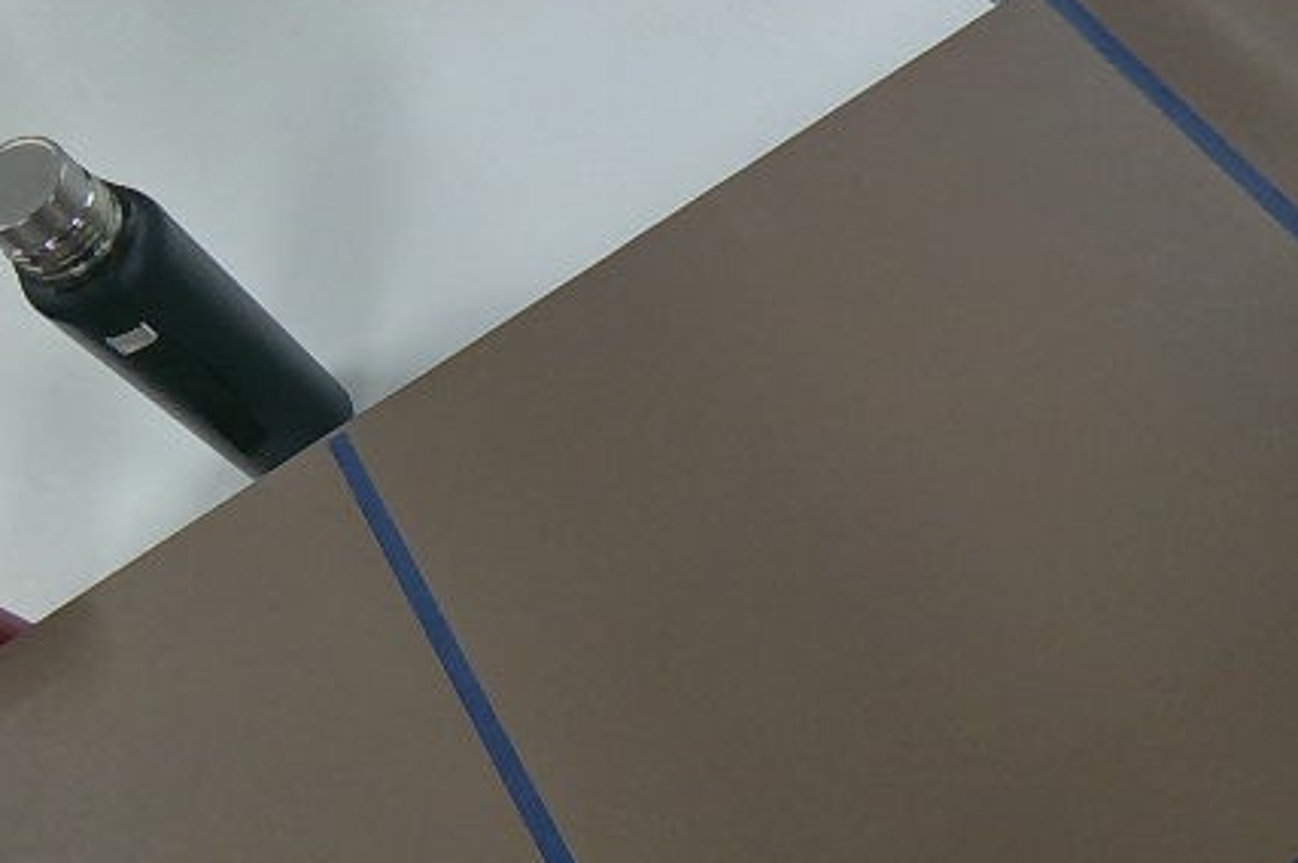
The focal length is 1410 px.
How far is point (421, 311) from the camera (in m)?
0.81
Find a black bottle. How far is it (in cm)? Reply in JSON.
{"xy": [107, 265], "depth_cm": 62.2}
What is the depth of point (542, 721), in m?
0.58
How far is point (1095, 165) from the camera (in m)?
0.64
